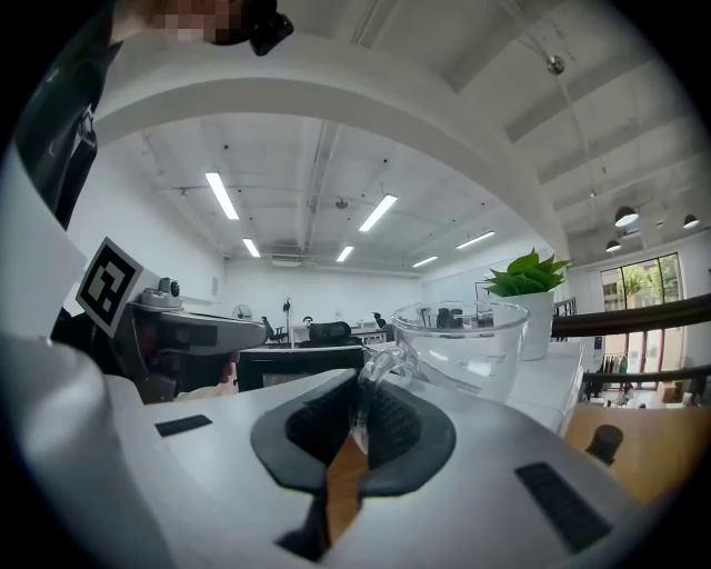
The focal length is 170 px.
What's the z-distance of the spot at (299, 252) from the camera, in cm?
The spot at (299, 252) sits about 572.4 cm away.

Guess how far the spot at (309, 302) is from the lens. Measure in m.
Depth: 6.001 m.

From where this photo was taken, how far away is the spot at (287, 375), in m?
0.409 m, roughly.

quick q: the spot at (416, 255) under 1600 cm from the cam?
Yes.

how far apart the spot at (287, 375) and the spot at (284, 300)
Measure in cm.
About 595.3 cm apart.

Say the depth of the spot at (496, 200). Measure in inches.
Somewhere near 140.0 in.

